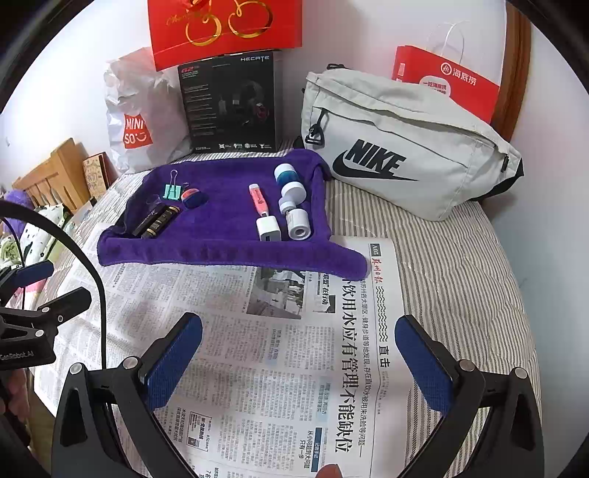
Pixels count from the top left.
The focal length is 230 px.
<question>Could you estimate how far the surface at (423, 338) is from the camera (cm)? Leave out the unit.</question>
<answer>7.9</answer>
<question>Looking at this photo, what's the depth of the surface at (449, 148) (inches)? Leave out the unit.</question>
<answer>10.0</answer>
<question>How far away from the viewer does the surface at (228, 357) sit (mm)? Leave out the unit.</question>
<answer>199</answer>
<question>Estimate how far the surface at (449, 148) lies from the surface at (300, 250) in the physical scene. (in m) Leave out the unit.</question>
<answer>0.263</answer>
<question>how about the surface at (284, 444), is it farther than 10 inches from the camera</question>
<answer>No</answer>
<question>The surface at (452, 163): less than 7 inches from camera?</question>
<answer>No</answer>
